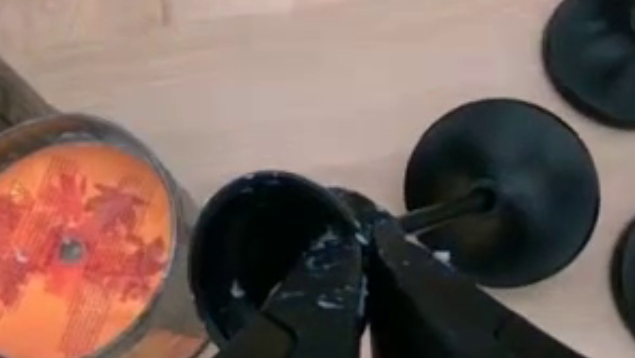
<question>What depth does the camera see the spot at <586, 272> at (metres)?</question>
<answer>Approximately 0.274 m.</answer>
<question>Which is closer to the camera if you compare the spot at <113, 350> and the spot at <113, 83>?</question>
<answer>The spot at <113, 350>.</answer>
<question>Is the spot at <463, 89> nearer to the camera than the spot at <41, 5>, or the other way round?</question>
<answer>The spot at <463, 89>.</answer>
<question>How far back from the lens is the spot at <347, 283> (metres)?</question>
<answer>Approximately 0.084 m.</answer>
